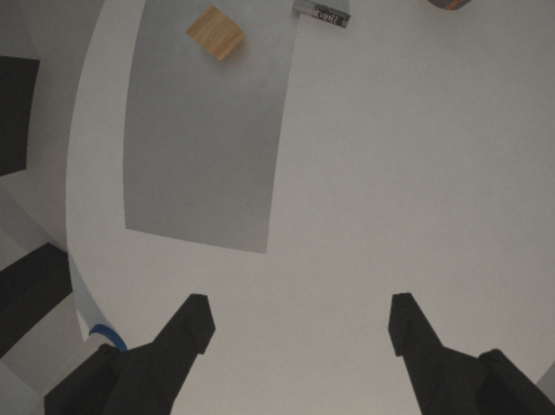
Q: Before approaching the battery at [320, 12], how far must I move horizontally and vertically to be lined up?
A: Right 10 millimetres and up 209 millimetres.
Q: Is the gripper more to the left than the block at [215, 32] is?
A: No.
Q: Do we move right or left to line up with the spot at [280, 10]?
A: Left.
Q: Does the spot at [329, 241] appear on the right-hand side relative to the gripper?
A: Yes.
Q: In the gripper's frame of reference, is the block at [215, 32] up or down from the jaws' axis, and how much?
A: Up 181 millimetres.
Q: how far in front of the tool tip is the block at [215, 32], along the approach
A: 185 millimetres.
